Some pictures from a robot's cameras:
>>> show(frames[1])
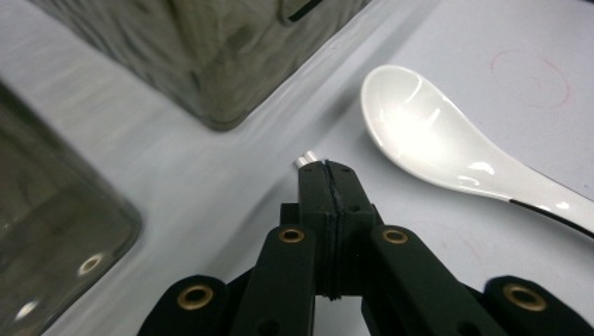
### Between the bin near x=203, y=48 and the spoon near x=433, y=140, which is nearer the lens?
the bin

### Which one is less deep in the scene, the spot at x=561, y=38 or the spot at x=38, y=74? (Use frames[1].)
the spot at x=38, y=74

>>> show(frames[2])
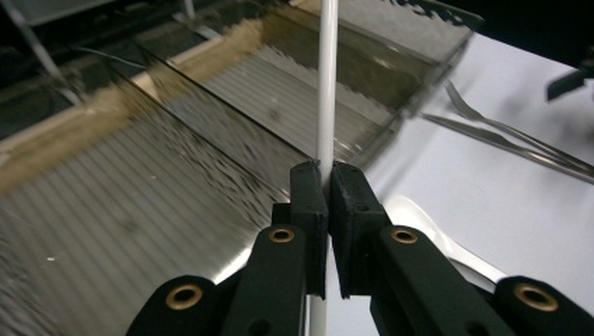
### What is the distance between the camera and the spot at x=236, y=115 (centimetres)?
25.8cm

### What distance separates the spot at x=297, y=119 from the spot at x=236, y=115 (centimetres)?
11.6cm

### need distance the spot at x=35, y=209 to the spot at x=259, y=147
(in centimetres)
21.2cm

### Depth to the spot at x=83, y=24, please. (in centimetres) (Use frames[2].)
158.8cm

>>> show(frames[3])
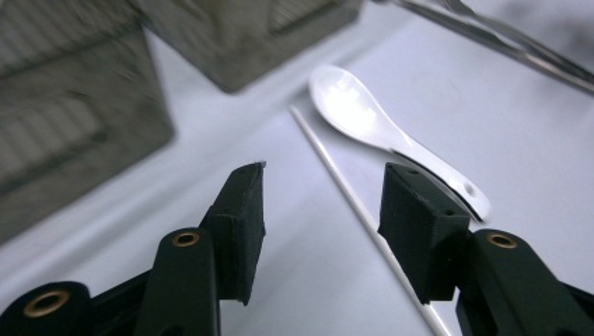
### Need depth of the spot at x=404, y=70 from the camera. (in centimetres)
23.9cm

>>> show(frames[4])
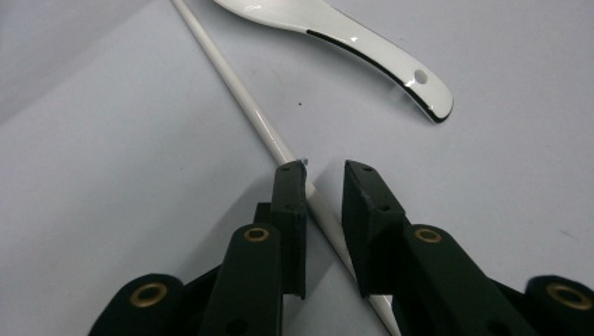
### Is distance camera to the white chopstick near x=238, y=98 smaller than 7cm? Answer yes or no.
no

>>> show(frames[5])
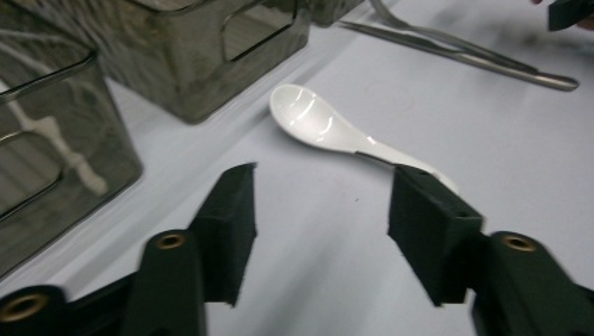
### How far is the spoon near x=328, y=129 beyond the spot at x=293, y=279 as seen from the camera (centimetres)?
5.7cm

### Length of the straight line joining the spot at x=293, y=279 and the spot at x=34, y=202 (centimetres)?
12.0cm

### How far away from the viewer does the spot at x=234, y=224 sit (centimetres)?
7.4cm

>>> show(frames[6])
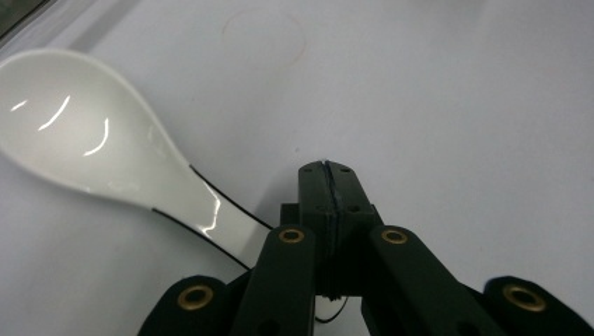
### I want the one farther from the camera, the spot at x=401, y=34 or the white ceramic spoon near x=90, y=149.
the spot at x=401, y=34

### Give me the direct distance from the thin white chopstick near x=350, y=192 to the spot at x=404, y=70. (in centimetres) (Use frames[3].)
12.2cm

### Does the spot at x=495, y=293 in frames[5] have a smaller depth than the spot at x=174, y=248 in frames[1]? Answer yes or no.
yes

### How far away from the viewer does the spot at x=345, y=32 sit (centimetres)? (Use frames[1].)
15.8cm

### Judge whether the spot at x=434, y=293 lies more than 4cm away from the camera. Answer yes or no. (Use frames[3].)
yes

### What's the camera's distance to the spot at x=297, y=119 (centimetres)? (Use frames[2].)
36.0cm

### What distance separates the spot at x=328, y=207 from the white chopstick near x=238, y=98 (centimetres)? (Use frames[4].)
5.8cm

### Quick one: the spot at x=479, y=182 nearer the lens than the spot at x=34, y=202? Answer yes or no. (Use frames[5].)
no

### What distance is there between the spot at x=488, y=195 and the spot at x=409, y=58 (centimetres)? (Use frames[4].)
6.3cm

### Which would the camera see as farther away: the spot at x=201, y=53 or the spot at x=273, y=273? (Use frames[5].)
the spot at x=201, y=53

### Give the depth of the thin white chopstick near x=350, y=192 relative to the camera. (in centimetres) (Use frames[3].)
17.7cm

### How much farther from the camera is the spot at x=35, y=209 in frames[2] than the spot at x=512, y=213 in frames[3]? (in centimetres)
9.0cm

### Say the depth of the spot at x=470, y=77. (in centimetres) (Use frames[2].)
42.8cm

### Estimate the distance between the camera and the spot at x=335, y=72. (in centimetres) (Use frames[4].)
13.3cm

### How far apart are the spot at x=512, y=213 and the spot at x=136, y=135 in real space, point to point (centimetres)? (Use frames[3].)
21.9cm

